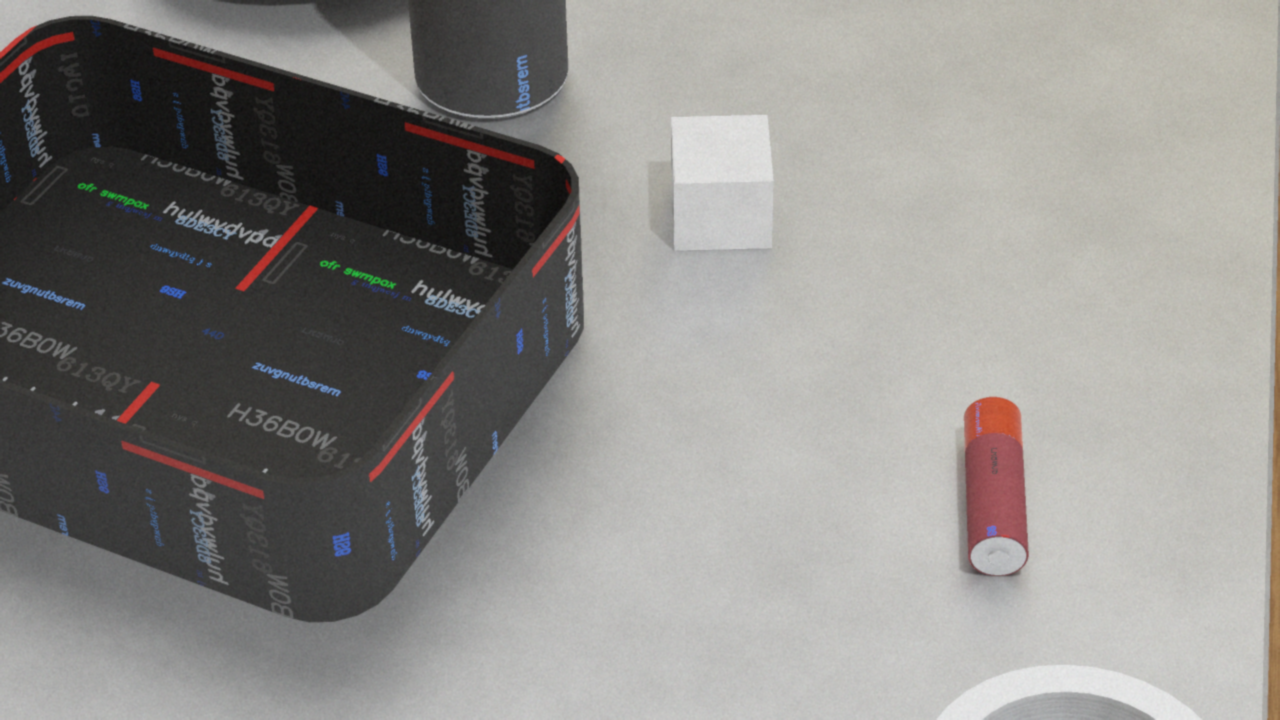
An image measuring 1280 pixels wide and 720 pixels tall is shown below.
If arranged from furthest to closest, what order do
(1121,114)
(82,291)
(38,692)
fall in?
1. (1121,114)
2. (82,291)
3. (38,692)

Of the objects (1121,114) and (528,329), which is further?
(1121,114)

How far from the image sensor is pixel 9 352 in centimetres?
103.7

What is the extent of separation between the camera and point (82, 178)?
1114mm

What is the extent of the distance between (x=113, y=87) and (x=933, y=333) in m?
0.349

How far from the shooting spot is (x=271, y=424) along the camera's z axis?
3.298 ft

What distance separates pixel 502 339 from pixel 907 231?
19.9cm

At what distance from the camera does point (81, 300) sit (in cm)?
105.8

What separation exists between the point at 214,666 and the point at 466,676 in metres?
0.086

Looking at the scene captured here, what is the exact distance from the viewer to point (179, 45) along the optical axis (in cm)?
107.3

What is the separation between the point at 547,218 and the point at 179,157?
0.573 ft

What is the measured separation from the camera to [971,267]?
42.10 inches

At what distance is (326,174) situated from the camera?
1.082 meters

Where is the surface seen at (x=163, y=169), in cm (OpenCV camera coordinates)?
(-19.6, -7.9, 111.8)

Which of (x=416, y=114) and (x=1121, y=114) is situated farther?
(x=1121, y=114)

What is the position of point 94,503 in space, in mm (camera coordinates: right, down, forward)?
(-191, 50, 948)

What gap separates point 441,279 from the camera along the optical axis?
3.492 feet
